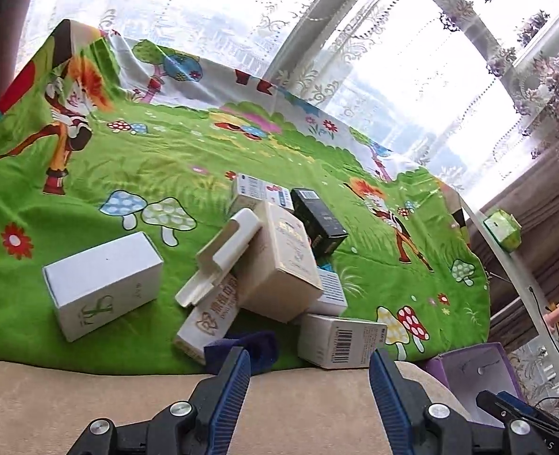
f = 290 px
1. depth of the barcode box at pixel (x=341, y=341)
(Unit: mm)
209 millimetres
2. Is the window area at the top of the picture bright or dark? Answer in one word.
Bright
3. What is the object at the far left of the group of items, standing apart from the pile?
It is a small white box.
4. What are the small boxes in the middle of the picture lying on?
A green patterned cloth
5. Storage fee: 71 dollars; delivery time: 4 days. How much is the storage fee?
71 dollars
